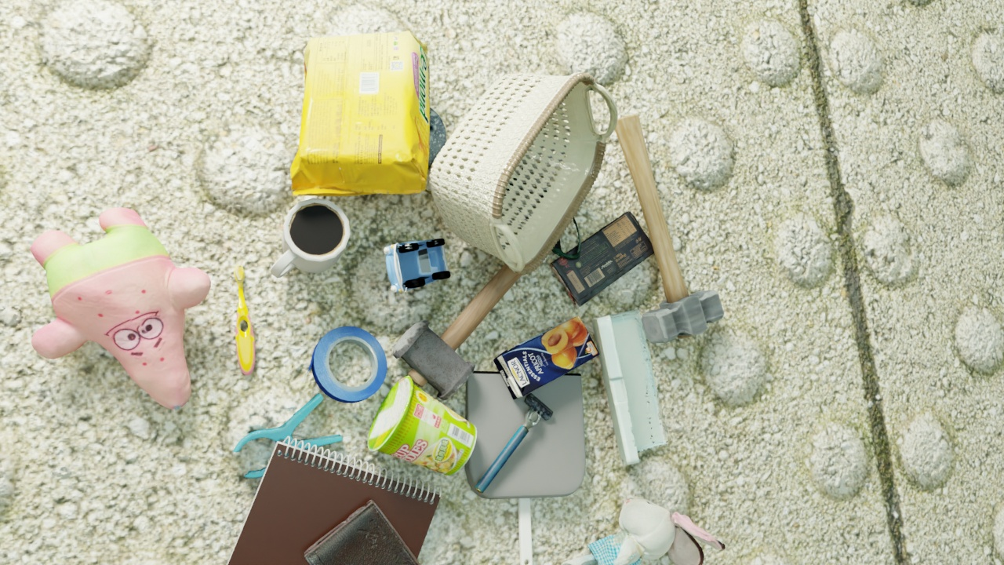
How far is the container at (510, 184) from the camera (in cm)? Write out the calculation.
Edge pixels: (585, 73), (471, 246)
True size parallel to the image plane ≈ 25.8 cm
Size in pixels = sqrt((585 - 471)^2 + (246 - 73)^2) = 207 px
Focal length ≈ 720 px
Depth = focal length * true size / size in pixels = 720 * 25.8 / 207 = 89.7 cm
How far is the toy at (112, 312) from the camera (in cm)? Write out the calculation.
Edge pixels: (135, 211), (136, 384)
True size parallel to the image plane ≈ 19.1 cm
Size in pixels = sqrt((136 - 135)^2 + (384 - 211)^2) = 173 px
Depth = focal length * true size / size in pixels = 720 * 19.1 / 173 = 79.5 cm
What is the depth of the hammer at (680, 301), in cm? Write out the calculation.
Edge pixels: (631, 114), (687, 335)
True size parallel to the image plane ≈ 32.2 cm
Size in pixels = sqrt((687 - 631)^2 + (335 - 114)^2) = 228 px
Depth = focal length * true size / size in pixels = 720 * 32.2 / 228 = 101.7 cm
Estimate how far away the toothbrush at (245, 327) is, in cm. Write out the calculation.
Edge pixels: (241, 266), (246, 374)
True size parallel to the image plane ≈ 13.1 cm
Size in pixels = sqrt((246 - 241)^2 + (374 - 266)^2) = 108 px
Depth = focal length * true size / size in pixels = 720 * 13.1 / 108 = 87.3 cm
